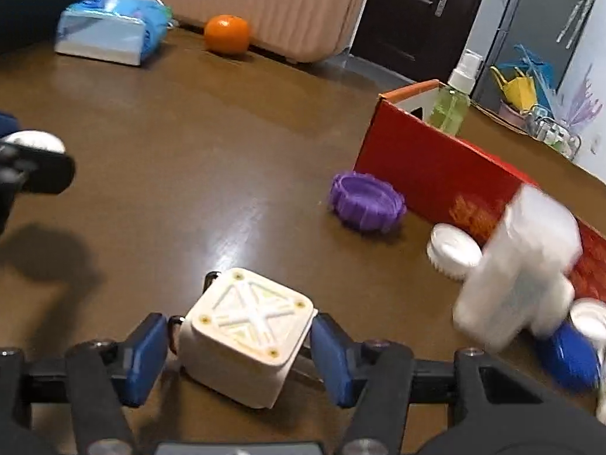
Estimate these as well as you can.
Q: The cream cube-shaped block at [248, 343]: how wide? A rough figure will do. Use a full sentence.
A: From the image, the width of the cream cube-shaped block at [248, 343] is estimated at 4 cm.
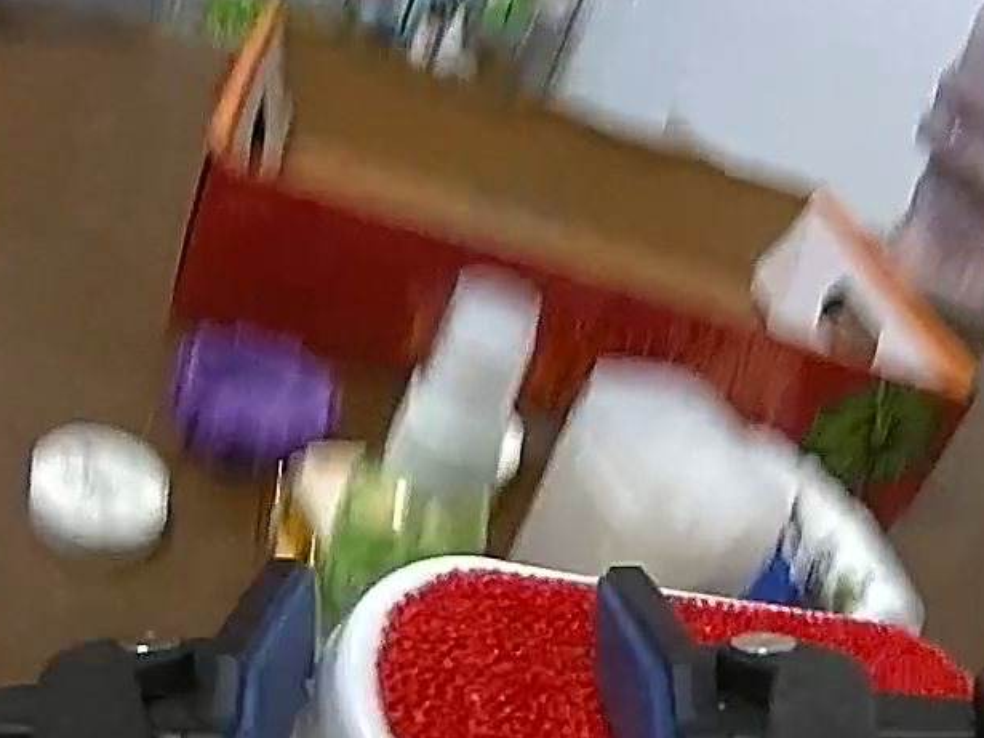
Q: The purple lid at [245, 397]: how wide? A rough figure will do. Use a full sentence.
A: From the image, the width of the purple lid at [245, 397] is estimated at 6 cm.
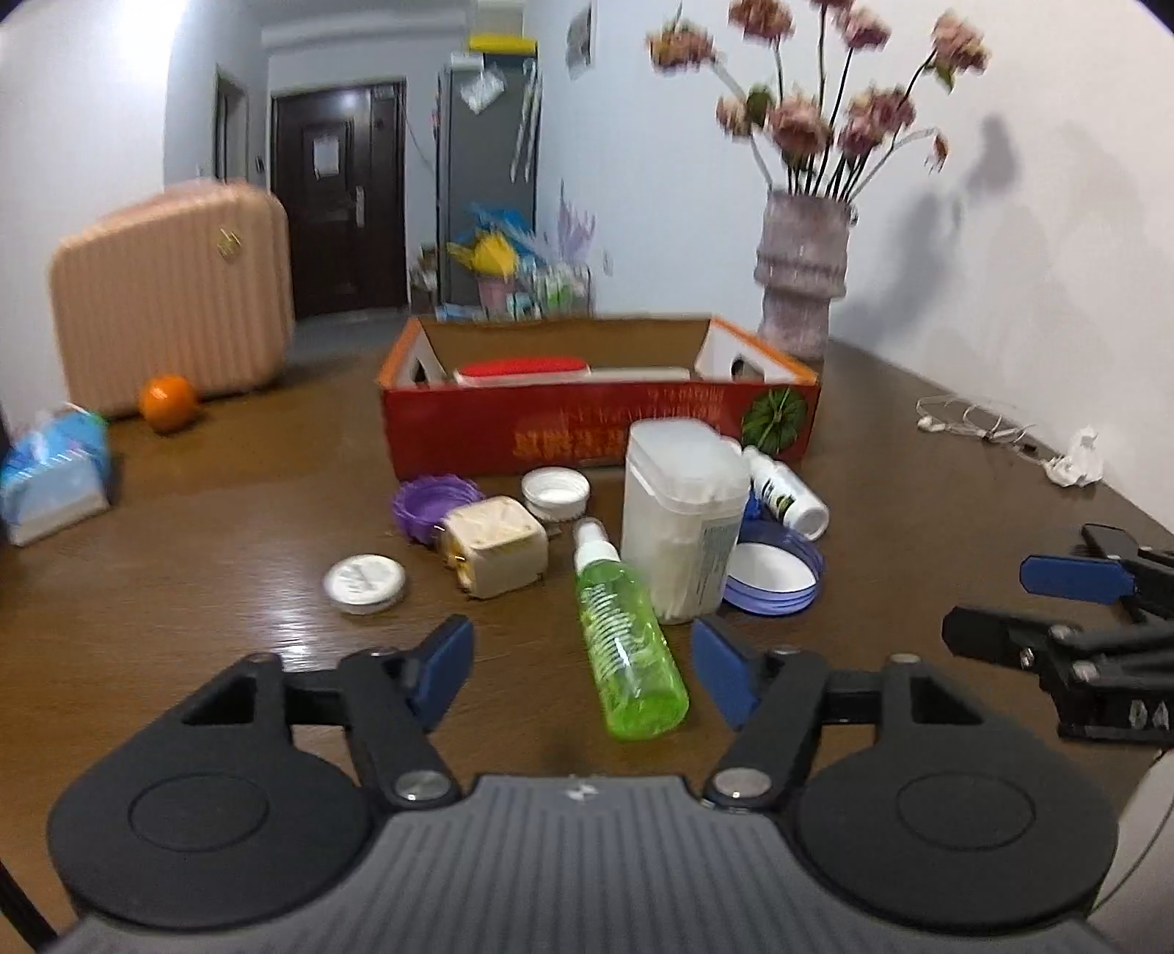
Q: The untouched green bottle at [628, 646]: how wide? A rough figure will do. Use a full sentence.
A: From the image, the width of the untouched green bottle at [628, 646] is estimated at 3 cm.
